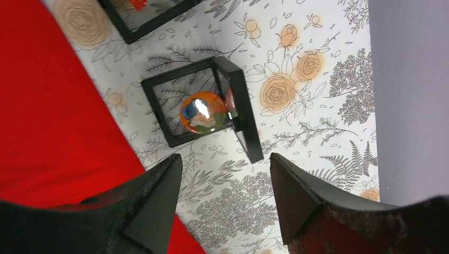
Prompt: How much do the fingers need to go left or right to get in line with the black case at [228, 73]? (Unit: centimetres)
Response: Right by 0.2 cm.

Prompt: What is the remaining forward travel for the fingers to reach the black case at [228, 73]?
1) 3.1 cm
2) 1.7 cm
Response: 1

